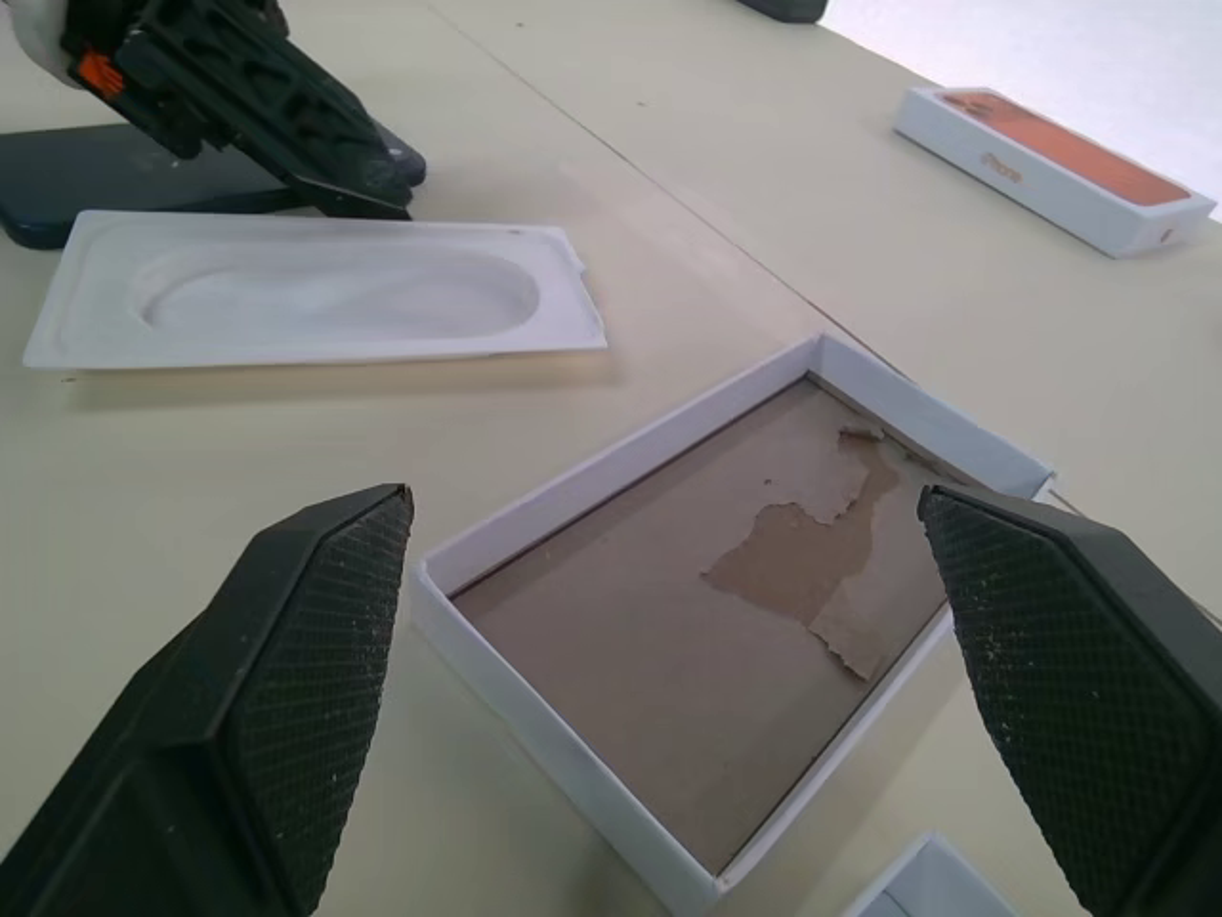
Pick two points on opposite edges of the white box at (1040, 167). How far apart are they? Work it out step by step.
Physical span ≈ 20.8 cm
Edge pixels: (904, 99), (1186, 240)
Span in pixels = √((1186 - 904)² + (240 - 99)²) = 315 px
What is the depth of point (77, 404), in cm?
21.8
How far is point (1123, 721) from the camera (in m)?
0.06
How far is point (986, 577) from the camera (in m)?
0.09
